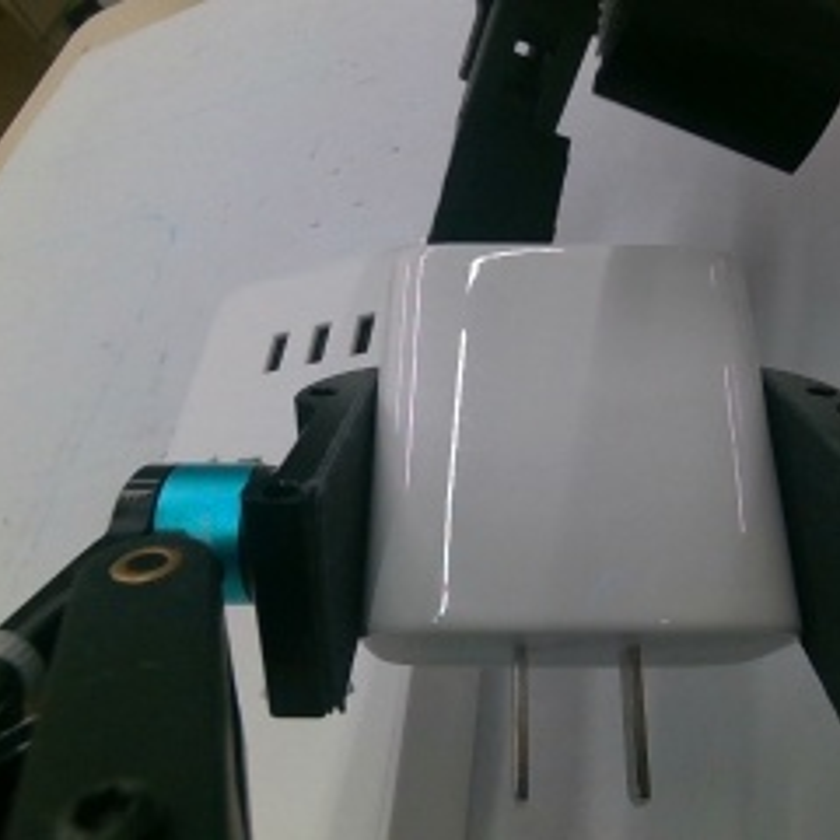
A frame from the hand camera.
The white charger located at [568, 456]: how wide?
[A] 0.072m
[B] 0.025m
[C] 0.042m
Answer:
[C] 0.042m
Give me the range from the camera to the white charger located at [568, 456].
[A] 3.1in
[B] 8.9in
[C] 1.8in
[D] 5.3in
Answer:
[A] 3.1in
